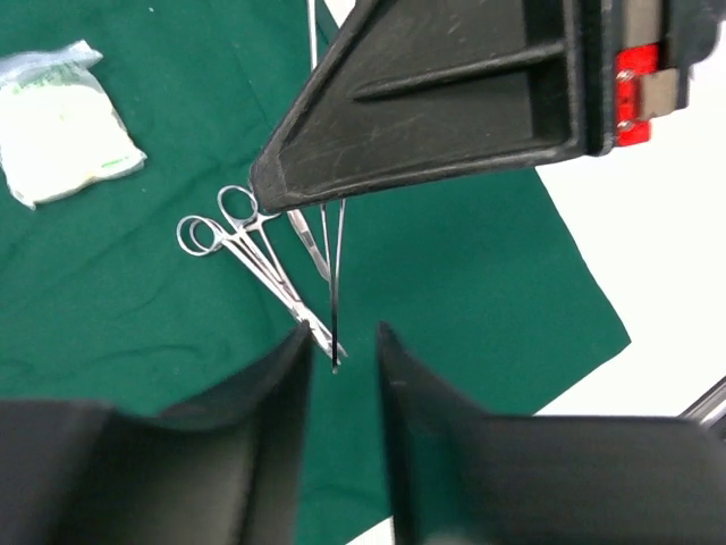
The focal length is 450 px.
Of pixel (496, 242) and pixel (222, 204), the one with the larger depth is pixel (496, 242).
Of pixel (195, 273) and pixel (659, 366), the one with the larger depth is pixel (659, 366).
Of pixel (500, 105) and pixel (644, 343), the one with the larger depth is pixel (644, 343).
